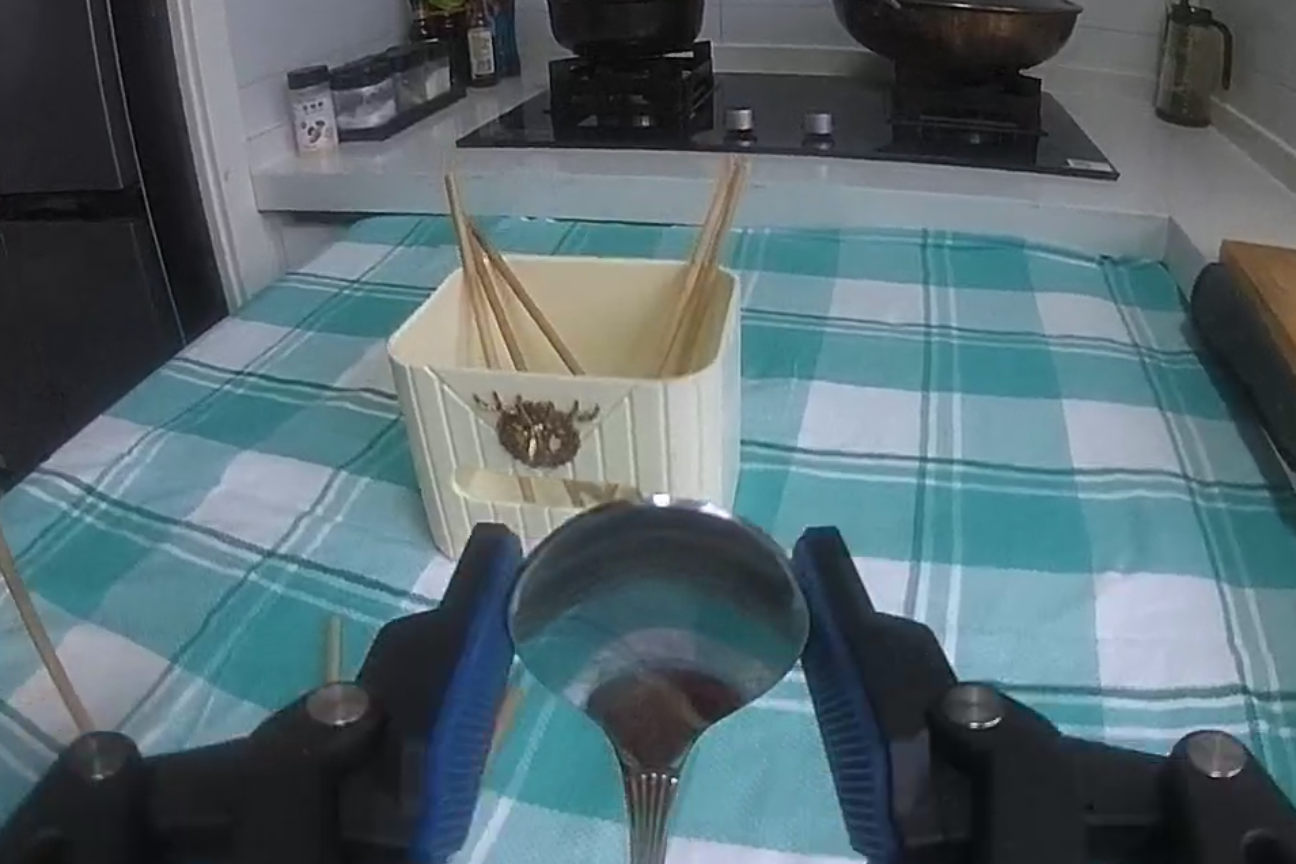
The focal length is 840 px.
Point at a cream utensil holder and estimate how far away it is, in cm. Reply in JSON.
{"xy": [512, 447], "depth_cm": 38.4}
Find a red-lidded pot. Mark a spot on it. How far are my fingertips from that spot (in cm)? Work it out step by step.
Where the fingertips would meet: at (659, 552), depth ≈ 12.9 cm
Red-lidded pot: at (625, 6), depth ≈ 99.6 cm
Ahead = object depth − fingertip depth = 99.6 − 12.9 = 86.7 cm
Right of the fingertips ≈ -3.4 cm
Down from the fingertips ≈ -43.3 cm
Distance = √(ahead² + right² + down²) = √(86.7² + (-3.4)² + (-43.3)²) = 97.0 cm
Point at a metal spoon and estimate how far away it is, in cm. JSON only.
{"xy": [663, 613], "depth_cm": 9.9}
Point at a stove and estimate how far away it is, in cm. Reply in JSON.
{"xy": [655, 103], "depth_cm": 103.9}
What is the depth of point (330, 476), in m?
0.51
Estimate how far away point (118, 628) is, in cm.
37.8
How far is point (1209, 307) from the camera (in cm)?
56.0
